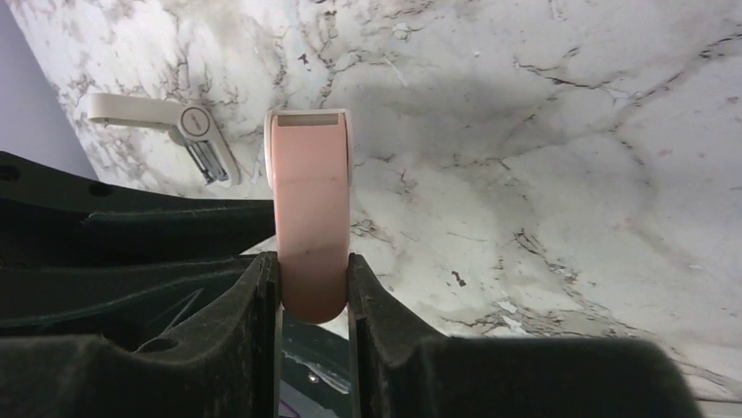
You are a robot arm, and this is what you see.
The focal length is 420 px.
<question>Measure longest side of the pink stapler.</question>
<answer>I'd guess 6.8 centimeters.</answer>
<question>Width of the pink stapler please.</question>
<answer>Probably around 2.2 centimeters.</answer>
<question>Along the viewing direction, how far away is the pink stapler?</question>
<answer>Depth: 12.4 centimeters.</answer>
